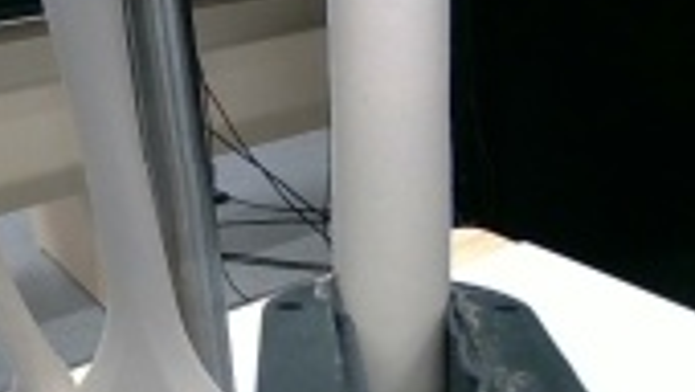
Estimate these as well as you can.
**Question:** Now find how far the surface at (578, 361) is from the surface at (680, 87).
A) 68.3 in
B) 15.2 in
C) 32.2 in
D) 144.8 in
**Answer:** C

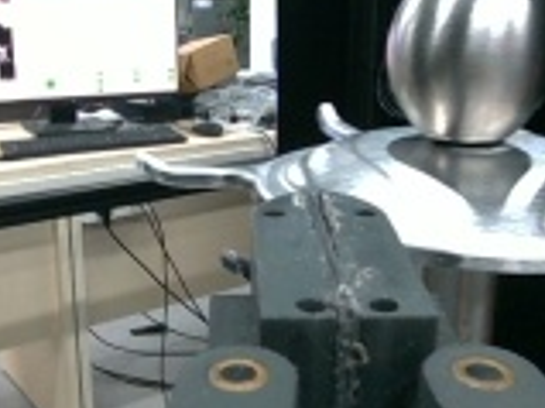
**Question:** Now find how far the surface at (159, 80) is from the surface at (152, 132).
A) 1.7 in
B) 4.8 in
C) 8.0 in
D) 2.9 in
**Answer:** C

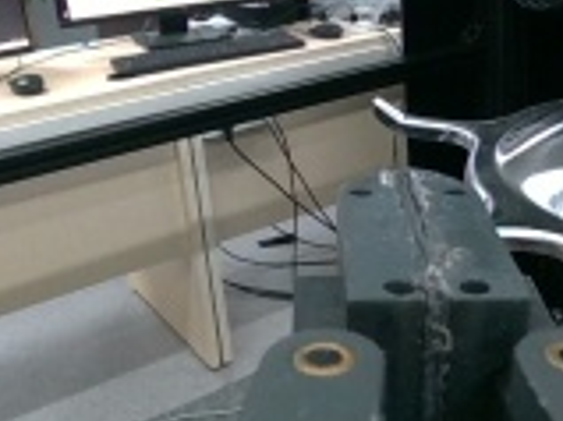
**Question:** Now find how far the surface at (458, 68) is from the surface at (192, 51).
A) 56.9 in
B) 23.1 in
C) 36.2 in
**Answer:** B

